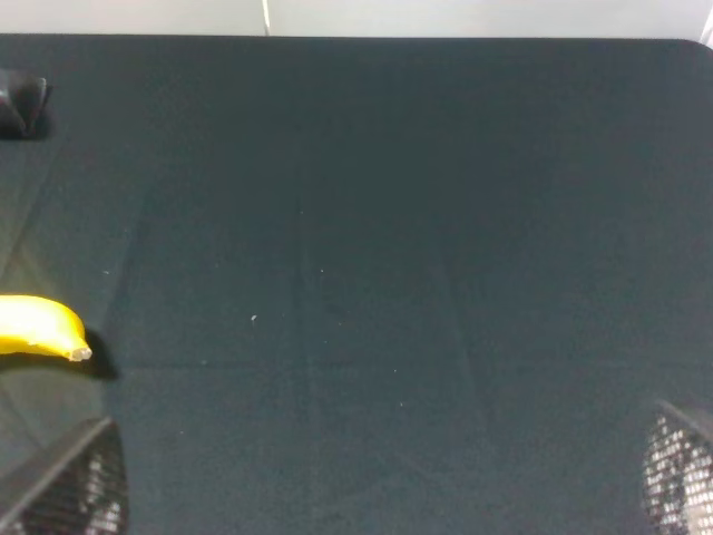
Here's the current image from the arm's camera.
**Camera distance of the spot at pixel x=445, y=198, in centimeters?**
around 51.8 cm

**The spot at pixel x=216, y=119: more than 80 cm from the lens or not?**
no

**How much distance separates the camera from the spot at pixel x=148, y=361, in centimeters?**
around 41.9 cm

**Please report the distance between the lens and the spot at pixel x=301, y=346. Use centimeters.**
around 42.8 cm

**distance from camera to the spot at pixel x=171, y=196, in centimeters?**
around 51.4 cm

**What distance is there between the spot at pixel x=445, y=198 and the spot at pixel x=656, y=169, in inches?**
around 6.8 in

